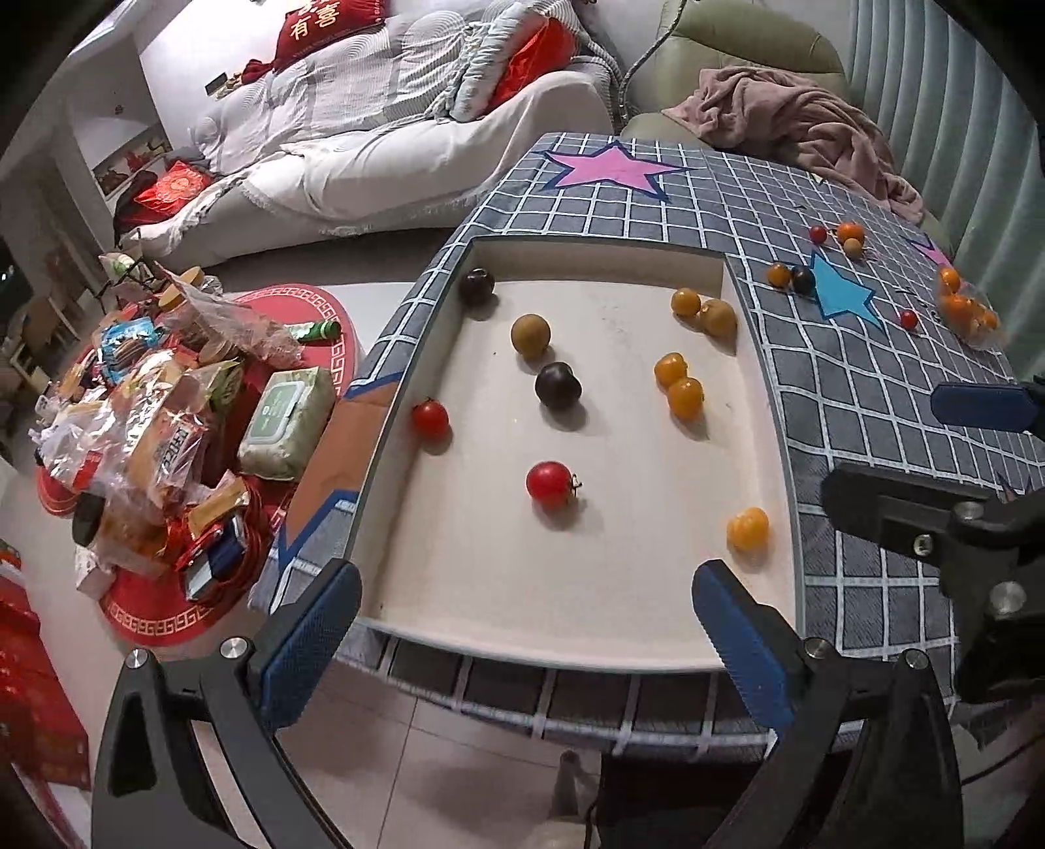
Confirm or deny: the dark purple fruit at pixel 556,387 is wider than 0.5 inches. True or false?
true

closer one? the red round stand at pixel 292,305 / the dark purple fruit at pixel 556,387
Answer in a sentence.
Of the dark purple fruit at pixel 556,387 and the red round stand at pixel 292,305, the one nearer the lens is the dark purple fruit.

